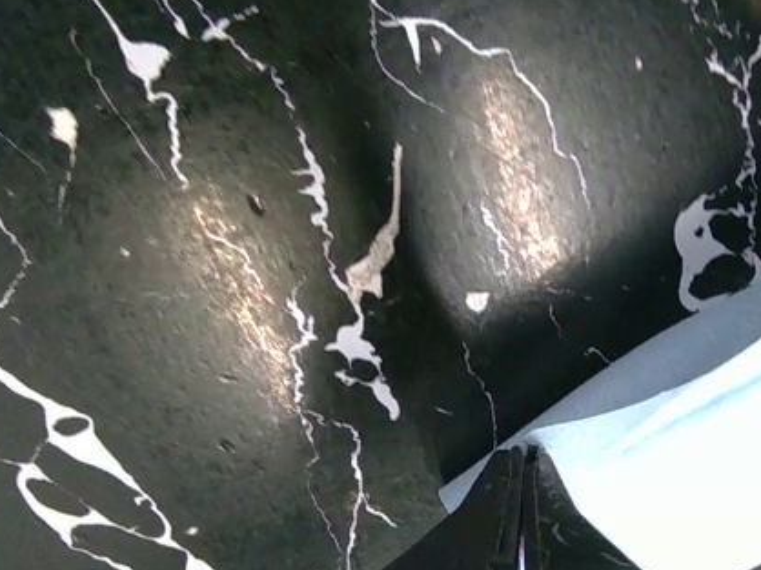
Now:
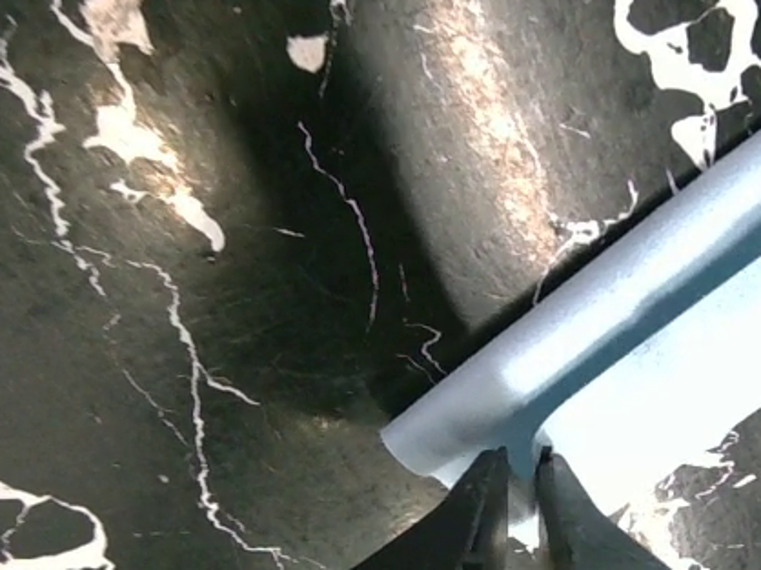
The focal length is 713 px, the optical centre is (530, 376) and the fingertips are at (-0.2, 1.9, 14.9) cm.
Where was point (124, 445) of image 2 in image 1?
[299, 549]
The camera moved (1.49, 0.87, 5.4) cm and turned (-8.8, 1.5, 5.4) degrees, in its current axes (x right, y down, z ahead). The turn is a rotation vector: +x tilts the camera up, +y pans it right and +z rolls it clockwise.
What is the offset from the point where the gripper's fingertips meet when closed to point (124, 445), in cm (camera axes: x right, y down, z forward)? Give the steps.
Match in image 1: (299, 549)
Lens distortion: small
Without the rotation = (299, 549) rotated by (8.8, -1.5, -5.4) degrees = (297, 459)
Disparity in x = 297 - 124 = 173 px
Pixels from centre = 297 - 530 = -233 px
Depth = (focal length × move right - pixels from centre × move ahead) / disparity = (713 × 1.49 - (-233) × 5.4) / 173 = (1062.37 - (-1258.2)) / 173 = 2320.57 / 173 = 13.4 cm
Right of the camera = (x - centre x) × depth / focal length = (124 - 530) × 13.4 / 713 = -7.6 cm
Down from the camera = (y - centre y) × depth / focal length = (445 - 376) × 13.4 / 713 = 1.3 cm
From the fingertips = (right, down, depth) - fingertips = (-7.6, 1.3, 13.4) - (-0.2, 1.9, 14.9) = (-7.4, -0.6, -1.5) cm
Is that point where the fingertips would close? no
